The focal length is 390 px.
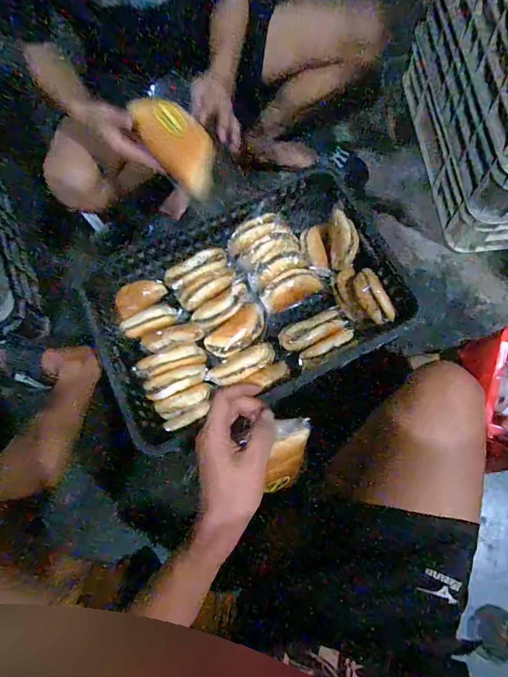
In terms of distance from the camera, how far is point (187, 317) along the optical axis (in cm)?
91.2

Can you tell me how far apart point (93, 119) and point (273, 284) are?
45.3 centimetres

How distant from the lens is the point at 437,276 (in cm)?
95.7

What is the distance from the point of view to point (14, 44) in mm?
524

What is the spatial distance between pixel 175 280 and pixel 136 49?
422 millimetres

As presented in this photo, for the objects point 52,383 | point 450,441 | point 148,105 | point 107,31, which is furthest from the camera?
point 52,383

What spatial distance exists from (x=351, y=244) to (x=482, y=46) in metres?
0.451

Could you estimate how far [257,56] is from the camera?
0.817 m

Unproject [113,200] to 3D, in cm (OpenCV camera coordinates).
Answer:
(-28.0, -27.8, 79.2)

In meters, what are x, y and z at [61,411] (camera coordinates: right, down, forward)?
(-0.378, 0.143, 0.782)

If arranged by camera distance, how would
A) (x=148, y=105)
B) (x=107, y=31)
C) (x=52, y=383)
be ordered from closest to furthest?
(x=107, y=31) < (x=148, y=105) < (x=52, y=383)

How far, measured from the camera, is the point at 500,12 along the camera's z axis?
0.689m

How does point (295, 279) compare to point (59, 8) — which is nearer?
point (59, 8)

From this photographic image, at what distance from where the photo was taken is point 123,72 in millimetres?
679

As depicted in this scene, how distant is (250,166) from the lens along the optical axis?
88.7 centimetres

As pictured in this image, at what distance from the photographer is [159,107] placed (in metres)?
0.754

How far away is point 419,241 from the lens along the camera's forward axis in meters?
0.974

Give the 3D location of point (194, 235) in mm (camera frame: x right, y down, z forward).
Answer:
(-139, -244, 924)

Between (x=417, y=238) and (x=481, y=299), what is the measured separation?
0.727 feet

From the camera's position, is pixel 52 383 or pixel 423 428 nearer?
pixel 423 428

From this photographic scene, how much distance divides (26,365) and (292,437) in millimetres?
685

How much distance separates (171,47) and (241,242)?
37.5cm

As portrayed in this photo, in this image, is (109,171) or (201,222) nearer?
(109,171)
